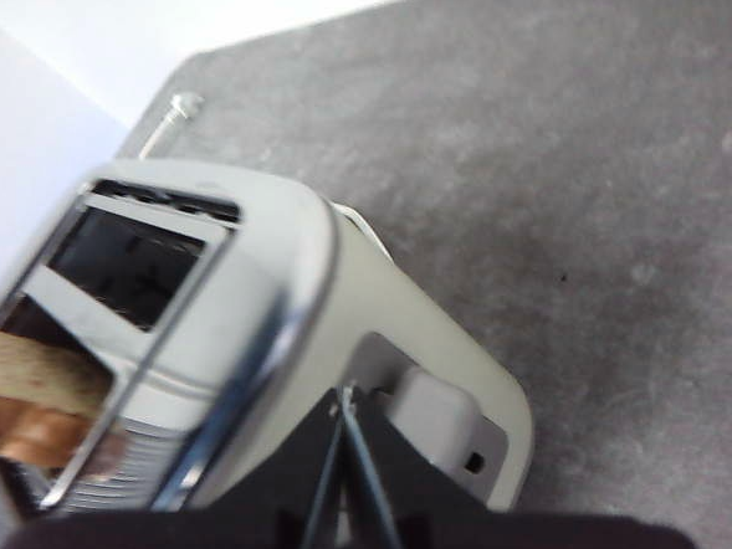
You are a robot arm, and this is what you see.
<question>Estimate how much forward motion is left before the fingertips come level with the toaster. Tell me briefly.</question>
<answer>5.1 cm forward.</answer>
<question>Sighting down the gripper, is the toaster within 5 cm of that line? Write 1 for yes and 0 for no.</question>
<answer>1</answer>
